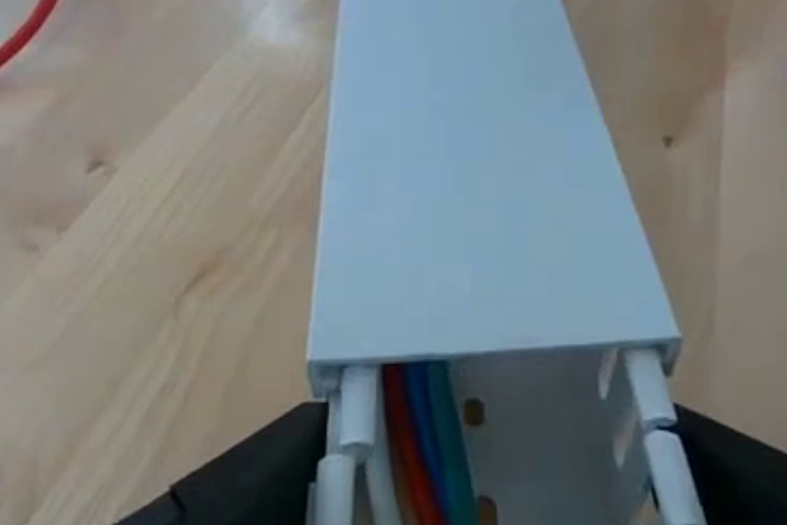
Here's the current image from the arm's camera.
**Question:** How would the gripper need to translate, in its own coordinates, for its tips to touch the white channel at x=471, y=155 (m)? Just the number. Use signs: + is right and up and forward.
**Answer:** -0.003, 0.039, 0.032

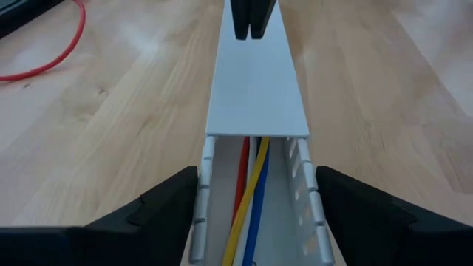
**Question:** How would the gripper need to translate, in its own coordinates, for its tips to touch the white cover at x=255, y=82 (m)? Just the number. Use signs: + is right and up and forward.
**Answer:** 0.000, 0.036, 0.048

